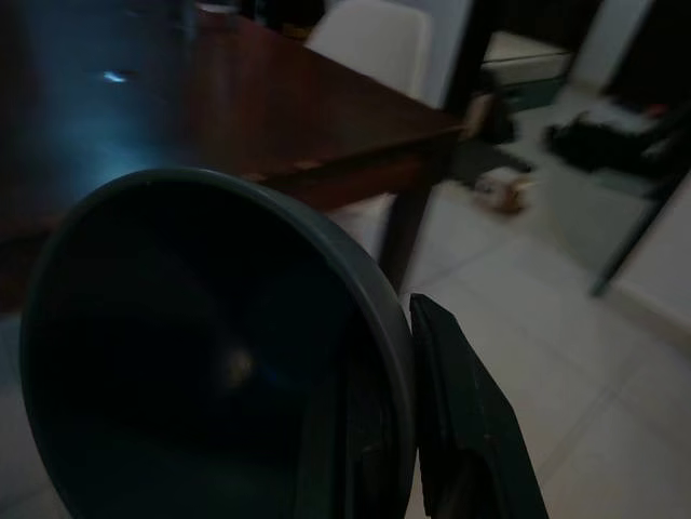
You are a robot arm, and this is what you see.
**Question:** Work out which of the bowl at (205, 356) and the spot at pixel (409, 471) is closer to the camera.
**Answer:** The spot at pixel (409, 471)

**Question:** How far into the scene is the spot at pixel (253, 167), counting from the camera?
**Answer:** ~15.4 in

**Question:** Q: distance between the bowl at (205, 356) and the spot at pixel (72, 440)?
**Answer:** ~1.6 in

